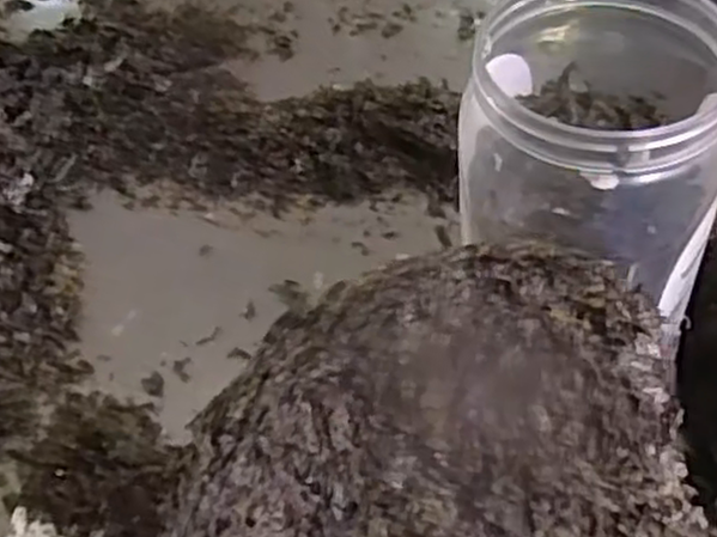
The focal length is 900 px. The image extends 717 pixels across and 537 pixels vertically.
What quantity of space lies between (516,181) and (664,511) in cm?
20.6

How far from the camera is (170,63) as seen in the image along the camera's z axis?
0.69 metres

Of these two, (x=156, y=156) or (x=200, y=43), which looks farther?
(x=200, y=43)

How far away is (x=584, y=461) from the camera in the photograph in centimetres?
25.2

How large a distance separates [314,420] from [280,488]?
2.1 centimetres

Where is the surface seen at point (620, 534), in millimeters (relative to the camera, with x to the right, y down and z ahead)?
(71, 72, 247)

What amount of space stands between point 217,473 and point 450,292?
0.09 meters

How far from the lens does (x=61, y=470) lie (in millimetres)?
506

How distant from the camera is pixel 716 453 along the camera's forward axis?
465mm

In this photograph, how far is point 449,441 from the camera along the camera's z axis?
0.26m

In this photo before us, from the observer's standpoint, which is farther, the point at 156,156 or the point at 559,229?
the point at 156,156

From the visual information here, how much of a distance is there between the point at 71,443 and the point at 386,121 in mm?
292

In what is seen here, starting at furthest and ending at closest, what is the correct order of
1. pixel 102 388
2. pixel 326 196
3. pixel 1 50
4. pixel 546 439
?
pixel 1 50, pixel 326 196, pixel 102 388, pixel 546 439

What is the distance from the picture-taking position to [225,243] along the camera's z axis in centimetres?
60.0

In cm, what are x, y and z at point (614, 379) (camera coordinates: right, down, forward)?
(7.2, 3.1, 25.3)

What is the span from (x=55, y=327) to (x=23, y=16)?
0.35 meters

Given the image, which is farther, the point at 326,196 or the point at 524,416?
the point at 326,196

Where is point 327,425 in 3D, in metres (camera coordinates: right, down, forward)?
(-0.009, 0.045, 0.264)

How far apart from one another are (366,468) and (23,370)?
349 mm

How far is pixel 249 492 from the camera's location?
0.26 metres

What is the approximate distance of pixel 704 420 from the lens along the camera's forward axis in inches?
18.82

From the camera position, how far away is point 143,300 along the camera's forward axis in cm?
57.5

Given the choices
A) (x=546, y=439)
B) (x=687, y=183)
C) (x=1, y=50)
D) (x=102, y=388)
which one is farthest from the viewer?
(x=1, y=50)
